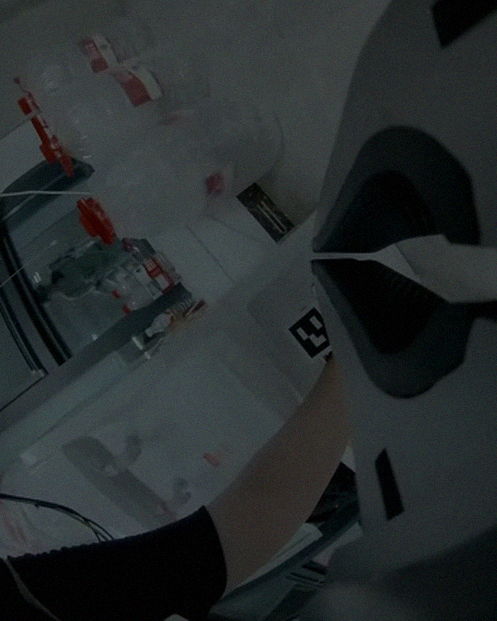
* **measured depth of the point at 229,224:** 66.3cm
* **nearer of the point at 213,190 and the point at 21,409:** The point at 213,190
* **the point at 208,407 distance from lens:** 34.8cm
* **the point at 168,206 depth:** 40.1cm
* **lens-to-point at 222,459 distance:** 35.6cm
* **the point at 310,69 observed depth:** 26.6cm
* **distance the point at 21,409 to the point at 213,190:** 122.4cm
